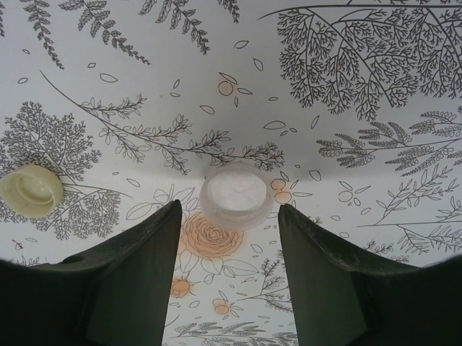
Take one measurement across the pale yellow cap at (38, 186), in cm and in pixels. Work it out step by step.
Real span ≈ 3.2 cm
Edge pixels: (9, 207), (55, 175)
Apparent span = √((55 − 9)² + (207 − 175)²) = 56 px
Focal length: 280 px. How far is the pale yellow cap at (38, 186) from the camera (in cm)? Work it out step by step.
Distance from the camera = focal length × real span ÷ apparent span = 280 × 3.2 ÷ 56 = 16.0 cm
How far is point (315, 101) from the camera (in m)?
0.144
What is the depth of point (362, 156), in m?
0.157
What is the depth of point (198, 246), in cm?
18.8
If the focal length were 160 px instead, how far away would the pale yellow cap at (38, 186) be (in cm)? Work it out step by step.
Distance from the camera = focal length × real span ÷ apparent span = 160 × 3.2 ÷ 56 = 9.1 cm
